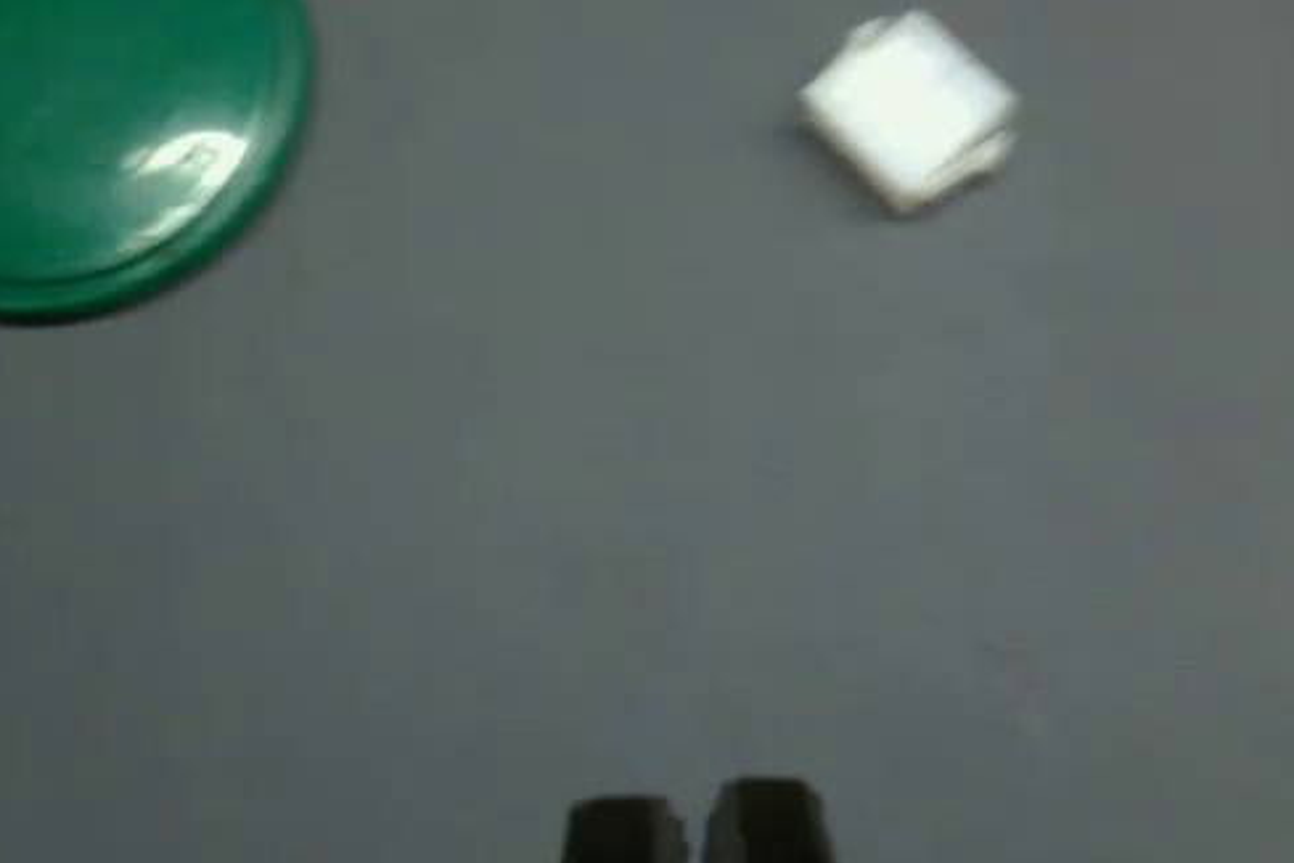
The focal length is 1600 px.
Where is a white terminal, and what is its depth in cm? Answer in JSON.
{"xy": [908, 109], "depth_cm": 26.2}
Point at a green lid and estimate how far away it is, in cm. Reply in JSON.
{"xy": [64, 78], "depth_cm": 28.8}
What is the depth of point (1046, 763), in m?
0.237
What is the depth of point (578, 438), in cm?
26.1
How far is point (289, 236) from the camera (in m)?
0.278
